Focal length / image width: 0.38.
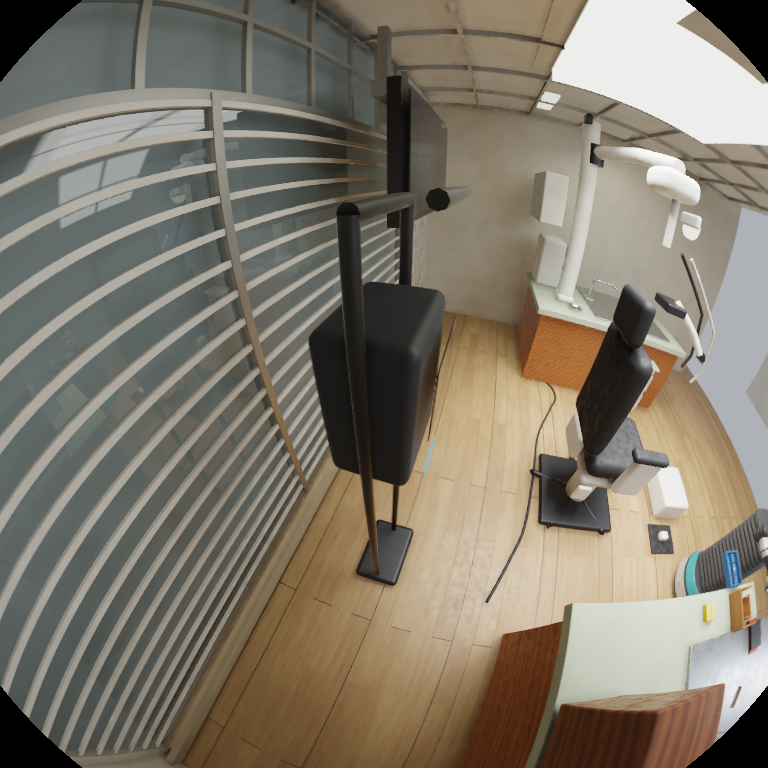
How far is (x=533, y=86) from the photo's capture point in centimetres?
142.2

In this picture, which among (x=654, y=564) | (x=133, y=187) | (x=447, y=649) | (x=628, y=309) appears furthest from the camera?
(x=654, y=564)

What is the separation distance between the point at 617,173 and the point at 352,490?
480.5 cm

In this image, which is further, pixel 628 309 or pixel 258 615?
pixel 258 615

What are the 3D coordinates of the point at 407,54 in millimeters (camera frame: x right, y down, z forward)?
(180, -2520, 1216)

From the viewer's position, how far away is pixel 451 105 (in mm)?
2456

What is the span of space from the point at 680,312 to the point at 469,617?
262.3 centimetres

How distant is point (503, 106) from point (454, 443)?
3995 millimetres

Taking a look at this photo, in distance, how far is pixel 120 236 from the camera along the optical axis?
0.43 meters

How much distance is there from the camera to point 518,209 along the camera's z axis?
10.289ft

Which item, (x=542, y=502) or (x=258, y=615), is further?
(x=542, y=502)

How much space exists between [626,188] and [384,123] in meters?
3.53

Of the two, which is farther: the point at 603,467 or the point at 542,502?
the point at 542,502

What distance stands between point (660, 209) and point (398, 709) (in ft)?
18.78

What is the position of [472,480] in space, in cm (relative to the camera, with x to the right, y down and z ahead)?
(70.7, 77.1, 219.3)

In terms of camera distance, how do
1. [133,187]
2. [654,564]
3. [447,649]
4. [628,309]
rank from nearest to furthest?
[133,187]
[628,309]
[447,649]
[654,564]

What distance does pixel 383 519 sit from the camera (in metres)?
1.96

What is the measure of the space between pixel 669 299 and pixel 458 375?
2323mm

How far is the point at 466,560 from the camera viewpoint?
1.69 meters

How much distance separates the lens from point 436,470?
228.2 cm

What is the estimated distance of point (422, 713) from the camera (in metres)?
0.89

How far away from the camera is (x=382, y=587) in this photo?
61.81 inches

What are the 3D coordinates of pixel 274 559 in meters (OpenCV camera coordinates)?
(-0.644, 1.032, 1.437)
